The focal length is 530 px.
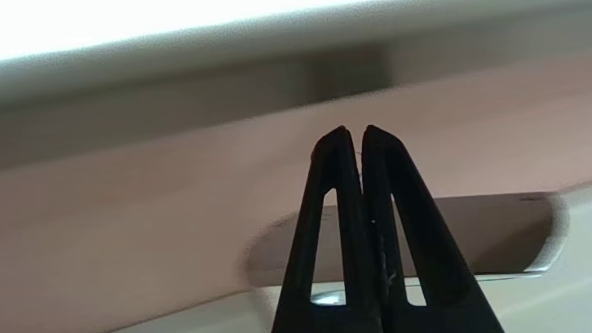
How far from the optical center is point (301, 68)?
0.229 metres

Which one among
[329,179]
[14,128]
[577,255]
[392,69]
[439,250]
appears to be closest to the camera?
[439,250]

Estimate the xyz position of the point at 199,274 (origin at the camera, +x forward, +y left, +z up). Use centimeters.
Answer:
(27.3, 4.9, -5.5)

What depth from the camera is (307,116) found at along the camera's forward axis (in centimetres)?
24.3

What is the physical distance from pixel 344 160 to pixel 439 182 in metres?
0.192

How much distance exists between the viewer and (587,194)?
0.322 metres

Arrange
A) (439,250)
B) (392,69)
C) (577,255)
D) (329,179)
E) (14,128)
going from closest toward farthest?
(439,250), (329,179), (14,128), (392,69), (577,255)

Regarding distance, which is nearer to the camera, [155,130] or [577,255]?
[155,130]

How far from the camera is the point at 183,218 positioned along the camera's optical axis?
253mm

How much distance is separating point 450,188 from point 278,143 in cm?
11.3

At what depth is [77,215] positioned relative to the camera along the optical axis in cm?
23.3

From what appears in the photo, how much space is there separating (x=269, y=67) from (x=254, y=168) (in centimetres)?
5.1

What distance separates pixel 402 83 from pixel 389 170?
0.144 meters

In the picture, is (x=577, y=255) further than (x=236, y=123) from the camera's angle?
Yes

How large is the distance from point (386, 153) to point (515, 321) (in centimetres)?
28.8

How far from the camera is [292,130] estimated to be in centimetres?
24.6

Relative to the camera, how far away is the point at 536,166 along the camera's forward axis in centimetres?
31.1

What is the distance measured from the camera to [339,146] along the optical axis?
12.4 cm

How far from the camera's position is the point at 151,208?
244 millimetres

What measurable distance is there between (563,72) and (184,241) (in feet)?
0.711

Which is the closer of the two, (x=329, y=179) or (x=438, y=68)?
(x=329, y=179)

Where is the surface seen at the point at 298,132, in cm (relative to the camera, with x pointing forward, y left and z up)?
(24.7, -0.1, 1.6)

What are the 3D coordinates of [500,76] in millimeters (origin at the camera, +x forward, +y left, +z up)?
(268, -105, 46)
